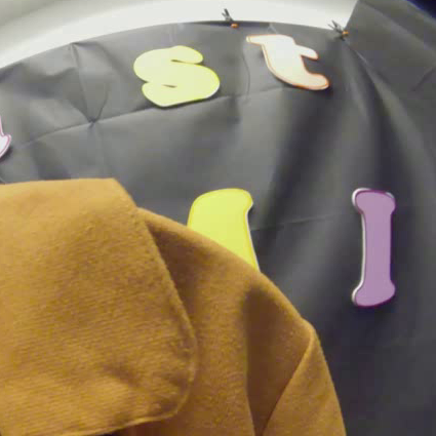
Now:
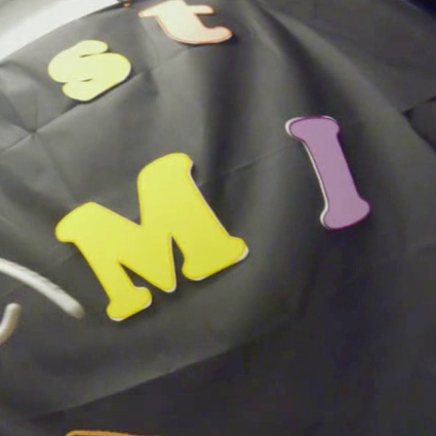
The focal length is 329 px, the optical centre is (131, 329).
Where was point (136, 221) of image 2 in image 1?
hidden
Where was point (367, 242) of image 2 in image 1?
[382, 324]
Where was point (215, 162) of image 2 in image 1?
[274, 210]
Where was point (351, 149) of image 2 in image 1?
[398, 230]
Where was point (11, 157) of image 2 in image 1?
[60, 140]
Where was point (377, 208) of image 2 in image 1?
[400, 294]
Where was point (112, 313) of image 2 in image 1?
hidden
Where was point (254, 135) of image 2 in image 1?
[318, 194]
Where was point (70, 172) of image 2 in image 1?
[120, 174]
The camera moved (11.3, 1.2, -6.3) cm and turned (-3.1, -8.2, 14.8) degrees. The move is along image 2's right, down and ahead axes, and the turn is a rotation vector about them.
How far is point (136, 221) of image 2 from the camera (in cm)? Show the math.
Match in image 1: hidden, so can't triangulate
Estimated depth: about 69.4 cm
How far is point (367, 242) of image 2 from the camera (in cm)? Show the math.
Match in image 1: (382, 324)
Lens distortion: too large to triangulate
Estimated depth: about 56.4 cm
